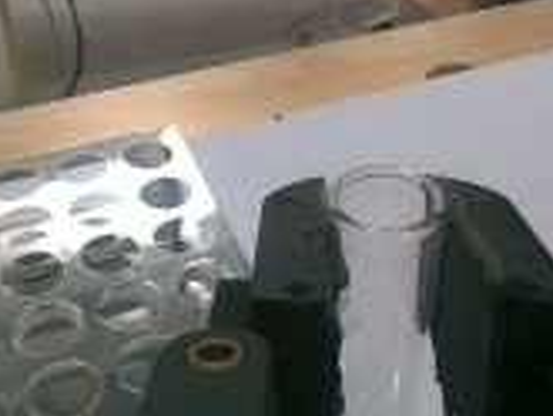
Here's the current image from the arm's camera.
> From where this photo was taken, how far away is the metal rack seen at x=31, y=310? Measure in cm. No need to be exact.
21 centimeters
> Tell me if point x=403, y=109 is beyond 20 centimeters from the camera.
Yes
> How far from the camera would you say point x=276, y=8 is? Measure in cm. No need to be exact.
207 centimeters
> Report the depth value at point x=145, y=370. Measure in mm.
195 millimeters
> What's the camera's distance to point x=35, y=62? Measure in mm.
1748 millimeters
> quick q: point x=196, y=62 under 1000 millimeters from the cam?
No
